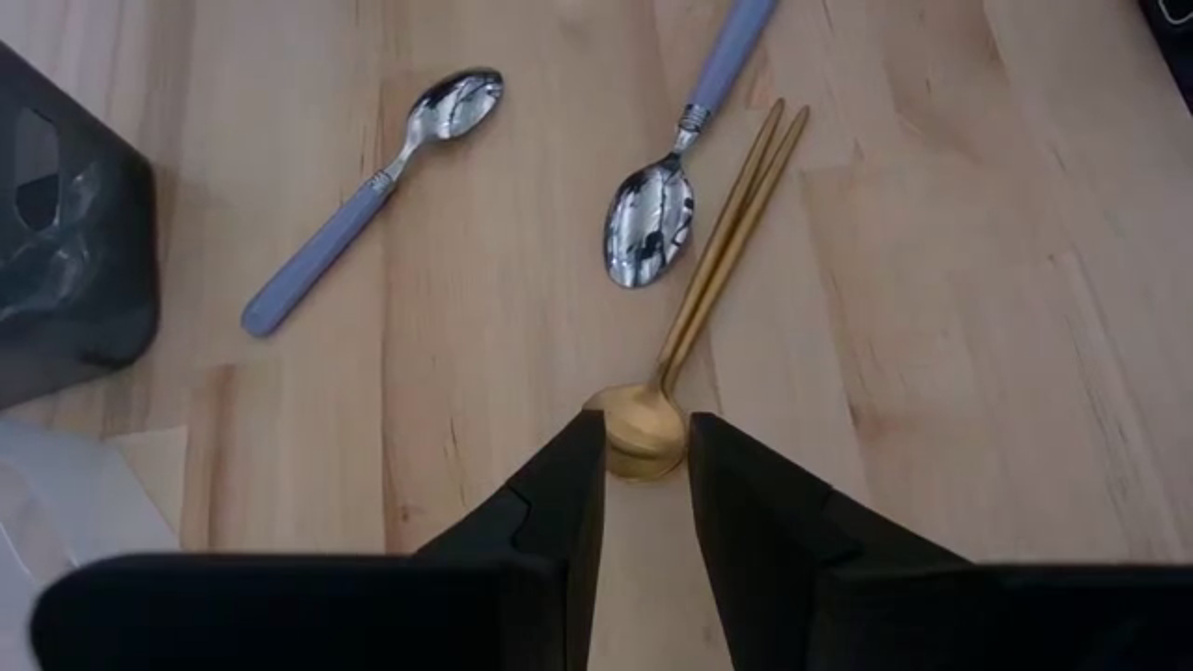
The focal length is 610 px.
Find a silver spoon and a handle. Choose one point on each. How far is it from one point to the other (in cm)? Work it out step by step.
Silver spoon: at (457, 101), depth ≈ 28.3 cm
Handle: at (301, 273), depth ≈ 27.1 cm
Gap in the image plane ≈ 10.6 cm
Depth gap = 28.3 - 27.1 = 1.2 cm
Distance = √(gap in the image plane² + depth gap²) = √(10.6² + 1.2²) = 10.7 cm
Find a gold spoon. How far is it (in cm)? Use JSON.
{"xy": [644, 416], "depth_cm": 21.7}
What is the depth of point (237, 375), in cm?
26.9
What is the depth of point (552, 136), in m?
0.277
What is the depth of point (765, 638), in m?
0.074
